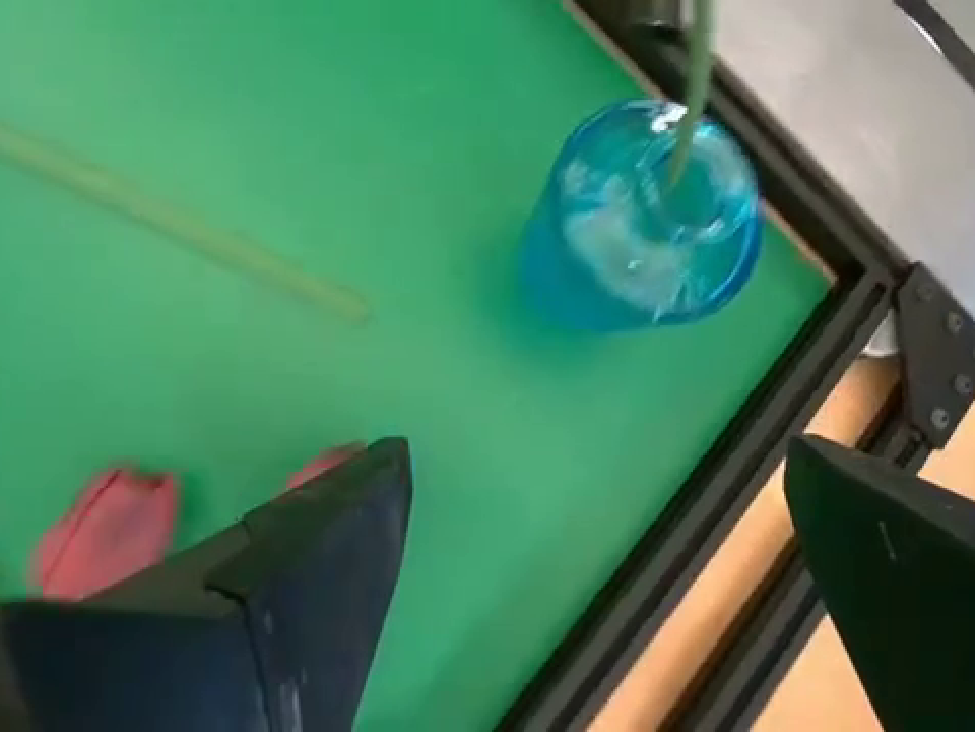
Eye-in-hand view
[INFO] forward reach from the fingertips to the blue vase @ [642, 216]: 11 cm.
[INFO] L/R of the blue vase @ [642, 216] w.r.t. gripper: Right.
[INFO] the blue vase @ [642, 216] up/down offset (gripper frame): Up: 3 cm.
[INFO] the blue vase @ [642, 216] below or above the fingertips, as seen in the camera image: Above.
